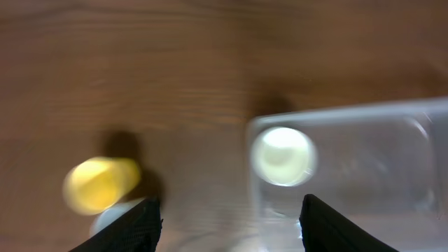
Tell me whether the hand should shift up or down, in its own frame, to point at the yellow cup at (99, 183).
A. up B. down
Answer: B
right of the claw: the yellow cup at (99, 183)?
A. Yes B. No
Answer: B
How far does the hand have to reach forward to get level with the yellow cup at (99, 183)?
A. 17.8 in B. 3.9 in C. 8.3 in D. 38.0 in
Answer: C
